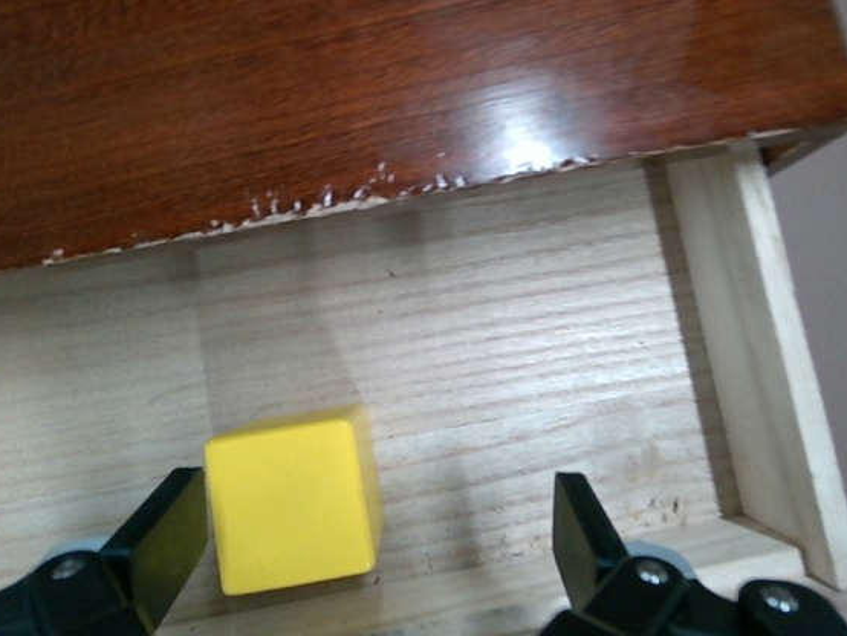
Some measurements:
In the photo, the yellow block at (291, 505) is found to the left of the gripper.
